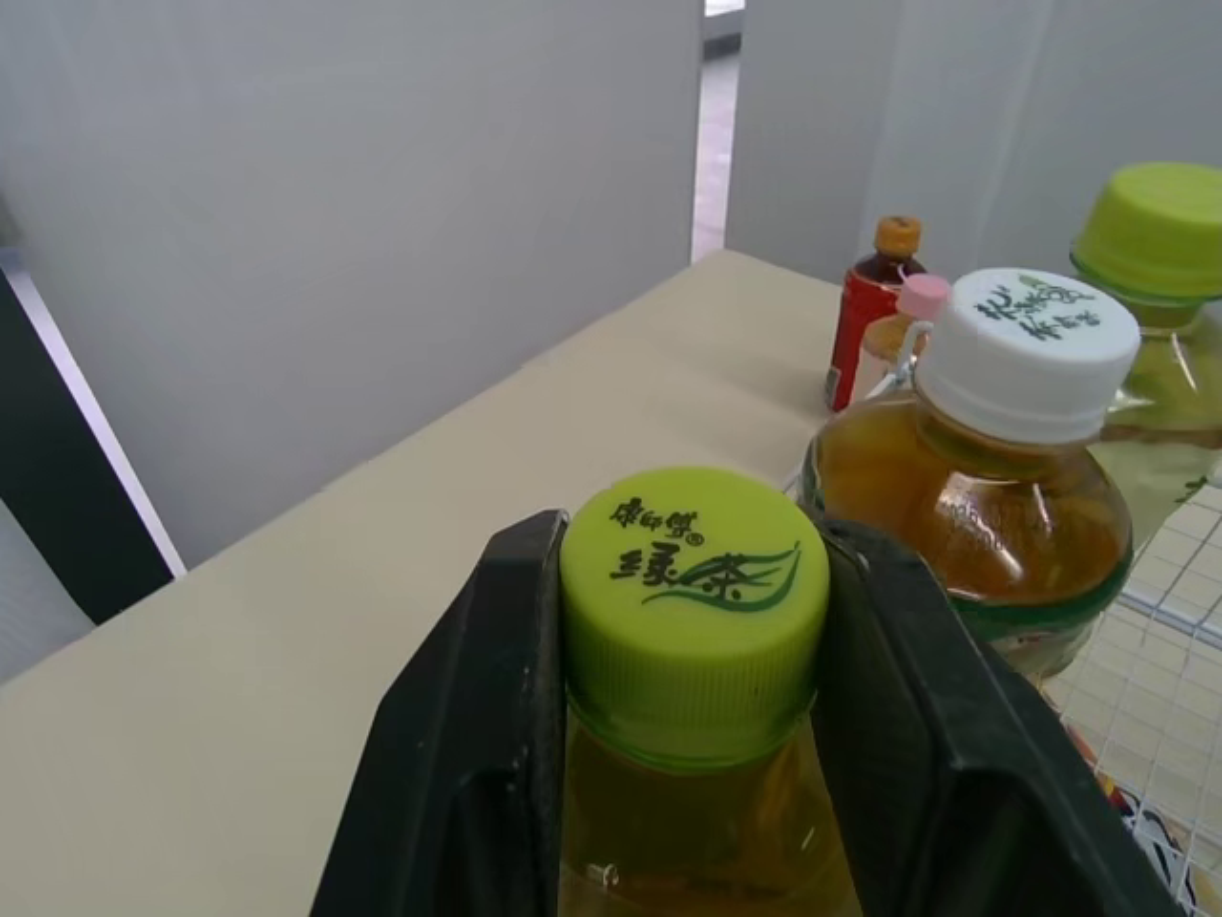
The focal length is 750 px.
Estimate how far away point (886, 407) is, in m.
0.133
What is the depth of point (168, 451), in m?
0.590
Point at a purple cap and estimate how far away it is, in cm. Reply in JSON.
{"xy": [919, 304], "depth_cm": 42.8}
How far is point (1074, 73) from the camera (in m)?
0.762
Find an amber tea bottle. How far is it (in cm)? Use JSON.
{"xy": [969, 467], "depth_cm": 11.8}
